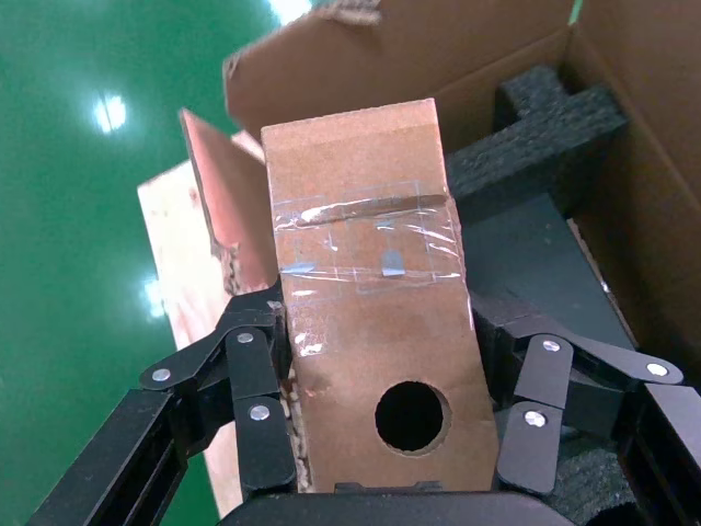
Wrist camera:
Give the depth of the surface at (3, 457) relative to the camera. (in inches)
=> Somewhere near 20.9 in.
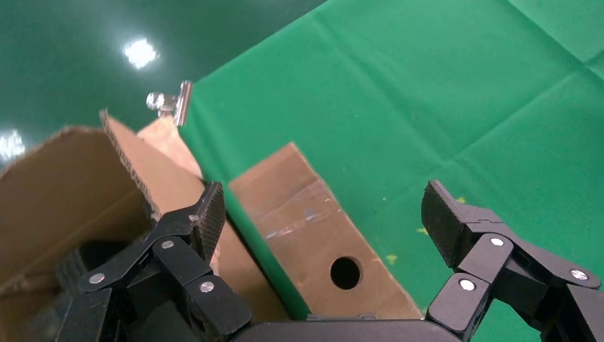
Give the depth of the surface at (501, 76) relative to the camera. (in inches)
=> Somewhere near 18.6 in.
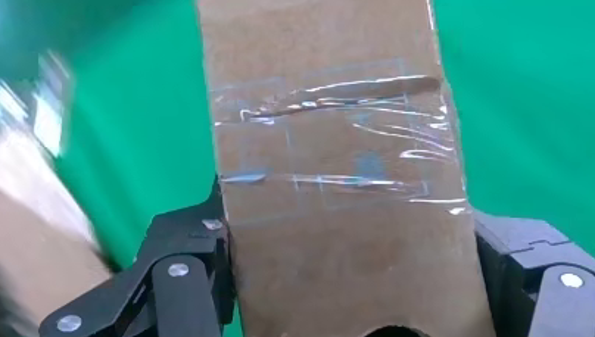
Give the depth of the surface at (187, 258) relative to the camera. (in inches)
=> Somewhere near 4.6 in.
